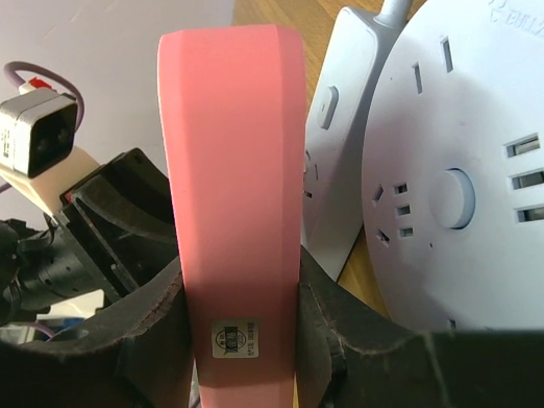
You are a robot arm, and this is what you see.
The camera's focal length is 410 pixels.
Prompt: I'd like to know which is nearer the camera: the spot at [96, 266] or the spot at [219, 72].
Response: spot at [219, 72]

Prompt: I'd like to know which is nearer the camera: the spot at [348, 156] or the spot at [211, 319].
Response: spot at [211, 319]

Prompt: Please tell me the depth of the spot at [110, 313] as seen from the camera. (in inches) Number only.
Response: 3.4

